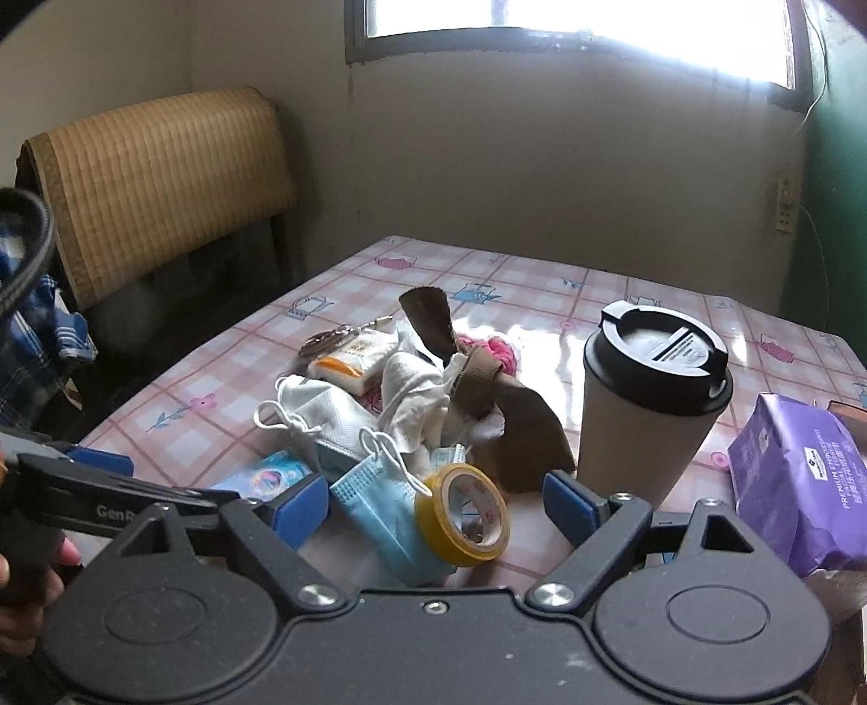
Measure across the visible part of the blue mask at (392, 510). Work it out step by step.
True span ~ 3.8 cm
Edges: (364, 532), (426, 486)
Span in pixels = sqrt((426 - 364)**2 + (532 - 486)**2) = 77 px
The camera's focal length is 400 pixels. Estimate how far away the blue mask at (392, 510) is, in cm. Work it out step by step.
Depth = focal length * true span / span in pixels = 400 * 3.8 / 77 = 19.7 cm
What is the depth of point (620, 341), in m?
0.169
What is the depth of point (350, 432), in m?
0.244
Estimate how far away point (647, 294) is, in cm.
48.3
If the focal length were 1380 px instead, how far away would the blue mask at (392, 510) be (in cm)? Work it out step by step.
Depth = focal length * true span / span in pixels = 1380 * 3.8 / 77 = 68.1 cm
